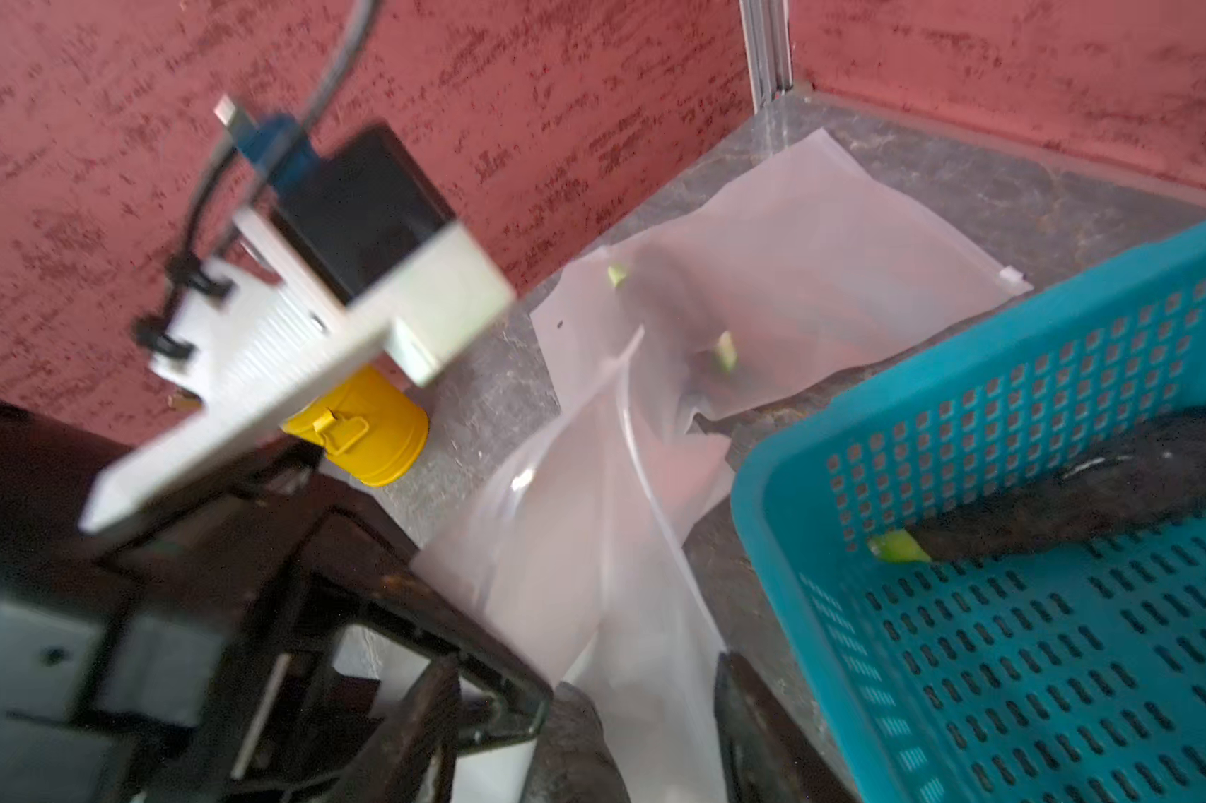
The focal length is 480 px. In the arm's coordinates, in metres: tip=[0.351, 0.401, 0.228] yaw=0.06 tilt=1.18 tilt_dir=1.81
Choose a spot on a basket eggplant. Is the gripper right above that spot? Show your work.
Basket eggplant: pixel (1125, 478)
Where the gripper would land: (750, 774)
Offset right in the picture ~ 0.190 m
Offset up in the picture ~ 0.095 m
Picture right, in the arm's axes = (cos(yaw), sin(yaw)) = (cos(0.06), sin(0.06)) = (0.998, 0.060)
Picture up, in the arm's axes = (-sin(yaw), cos(yaw)) = (-0.060, 0.998)
Move = offset right * picture right + offset up * picture up = 0.190 * (0.998, 0.060) + 0.095 * (-0.060, 0.998) = (0.184, 0.106) m
Goal = tip + move = (0.351, 0.401) + (0.184, 0.106) = (0.535, 0.507) m
Distance to move = sqrt(0.184**2 + 0.106**2) = 0.212 m
Lined up (within 0.02 m)? 0.212 >= 0.02, so no
